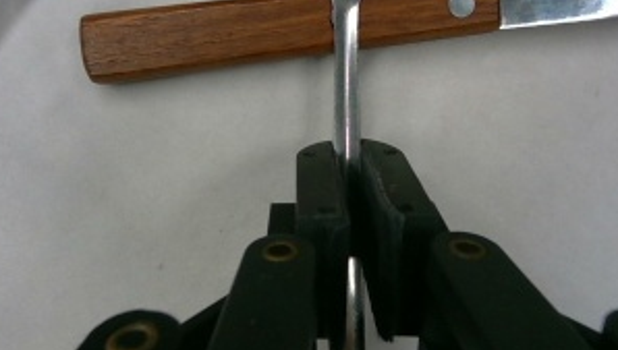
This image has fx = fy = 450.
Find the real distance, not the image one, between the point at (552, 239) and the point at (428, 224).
61 mm

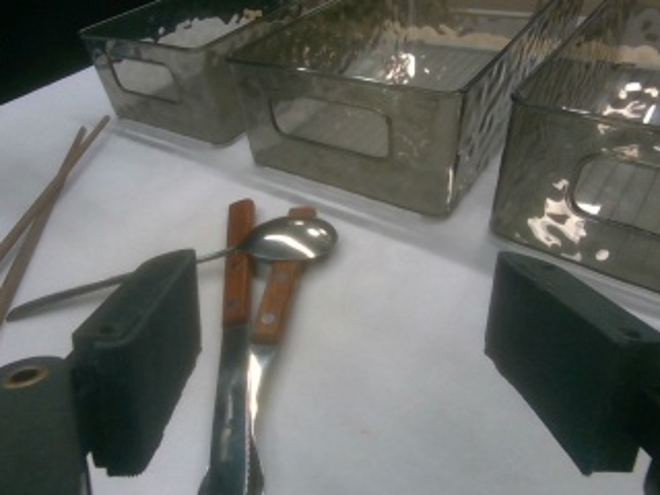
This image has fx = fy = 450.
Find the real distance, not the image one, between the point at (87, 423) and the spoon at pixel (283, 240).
182 mm

